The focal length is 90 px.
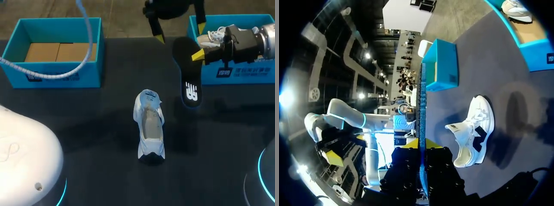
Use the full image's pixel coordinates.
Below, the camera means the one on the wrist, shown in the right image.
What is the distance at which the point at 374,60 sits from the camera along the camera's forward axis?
6.12m

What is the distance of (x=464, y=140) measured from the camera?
254mm

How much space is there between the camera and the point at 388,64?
6.59m

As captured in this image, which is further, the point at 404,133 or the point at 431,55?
the point at 404,133

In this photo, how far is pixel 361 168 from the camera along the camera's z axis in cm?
424.1

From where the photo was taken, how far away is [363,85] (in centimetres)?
549.9

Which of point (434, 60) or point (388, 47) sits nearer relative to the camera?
point (434, 60)

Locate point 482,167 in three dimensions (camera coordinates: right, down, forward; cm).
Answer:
(25.6, 26.3, 25.4)

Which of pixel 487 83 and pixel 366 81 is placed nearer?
pixel 487 83

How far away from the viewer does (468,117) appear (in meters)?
0.31

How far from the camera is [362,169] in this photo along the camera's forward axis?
4247 mm

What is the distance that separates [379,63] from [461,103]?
792.3cm

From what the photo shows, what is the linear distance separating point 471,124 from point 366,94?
24.136ft

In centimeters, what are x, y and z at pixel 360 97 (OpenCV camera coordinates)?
(-442.1, -56.9, 539.5)

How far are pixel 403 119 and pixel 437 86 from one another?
9.583 feet

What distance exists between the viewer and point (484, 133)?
0.832 ft

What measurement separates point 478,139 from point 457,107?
25.9 cm
